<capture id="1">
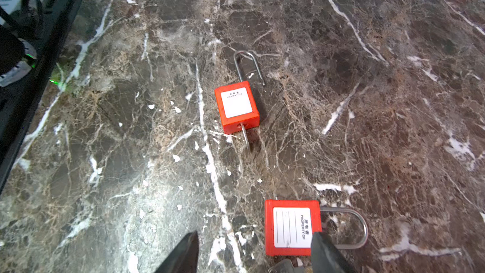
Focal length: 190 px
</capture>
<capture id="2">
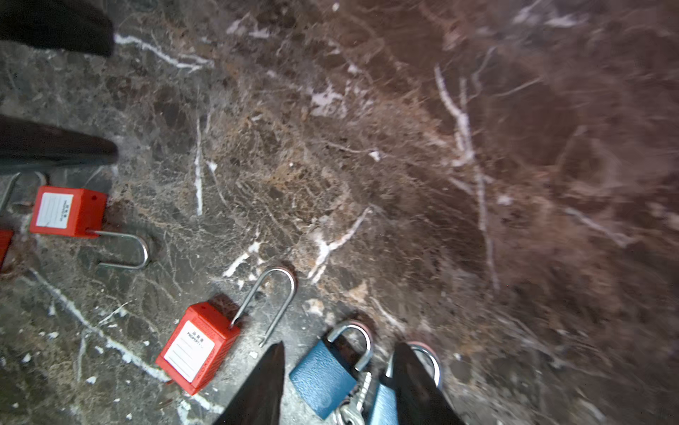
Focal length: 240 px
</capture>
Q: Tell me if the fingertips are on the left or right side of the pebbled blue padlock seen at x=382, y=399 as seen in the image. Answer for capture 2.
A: left
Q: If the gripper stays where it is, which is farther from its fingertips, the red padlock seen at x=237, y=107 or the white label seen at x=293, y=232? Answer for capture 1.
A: red padlock
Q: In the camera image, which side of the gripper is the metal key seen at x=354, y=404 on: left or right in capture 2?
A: right
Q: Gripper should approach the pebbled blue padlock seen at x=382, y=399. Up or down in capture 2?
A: down
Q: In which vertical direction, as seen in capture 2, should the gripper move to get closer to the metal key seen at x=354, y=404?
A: down
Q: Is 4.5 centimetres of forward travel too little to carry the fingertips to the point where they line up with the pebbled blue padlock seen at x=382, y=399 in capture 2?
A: no
